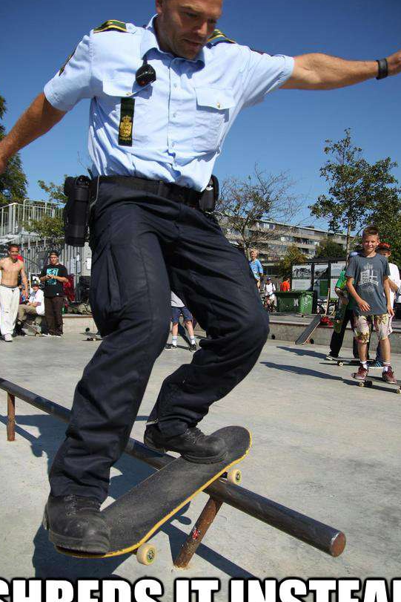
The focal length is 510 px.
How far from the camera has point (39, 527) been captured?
7.99 ft

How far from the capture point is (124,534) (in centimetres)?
176

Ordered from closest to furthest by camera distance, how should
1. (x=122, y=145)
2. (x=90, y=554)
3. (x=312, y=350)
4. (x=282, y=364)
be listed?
1. (x=90, y=554)
2. (x=122, y=145)
3. (x=282, y=364)
4. (x=312, y=350)

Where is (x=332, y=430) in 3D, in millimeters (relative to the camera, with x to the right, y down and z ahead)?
(1167, 1140, 4536)

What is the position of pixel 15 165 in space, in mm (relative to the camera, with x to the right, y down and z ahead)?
(-13190, -9645, 36536)

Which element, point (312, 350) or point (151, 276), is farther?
point (312, 350)

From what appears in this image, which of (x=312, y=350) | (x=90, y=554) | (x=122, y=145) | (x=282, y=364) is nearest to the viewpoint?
(x=90, y=554)

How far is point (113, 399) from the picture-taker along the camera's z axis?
1814mm

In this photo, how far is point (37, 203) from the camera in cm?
3128

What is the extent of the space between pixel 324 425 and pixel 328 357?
177 inches

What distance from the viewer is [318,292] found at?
2393 cm

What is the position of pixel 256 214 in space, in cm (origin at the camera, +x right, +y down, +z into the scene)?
(310, -484, 2852)

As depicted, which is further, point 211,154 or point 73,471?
point 211,154

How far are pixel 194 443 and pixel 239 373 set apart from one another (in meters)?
0.36

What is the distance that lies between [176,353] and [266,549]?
7.63 m

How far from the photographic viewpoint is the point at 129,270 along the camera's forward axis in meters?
1.89

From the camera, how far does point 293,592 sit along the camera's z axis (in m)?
1.88

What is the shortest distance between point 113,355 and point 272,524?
31.8 inches

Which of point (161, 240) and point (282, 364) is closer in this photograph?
point (161, 240)

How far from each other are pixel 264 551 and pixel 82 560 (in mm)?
786

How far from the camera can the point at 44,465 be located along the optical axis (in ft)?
11.0

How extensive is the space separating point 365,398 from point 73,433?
197 inches

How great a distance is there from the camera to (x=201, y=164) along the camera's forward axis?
2.20 m
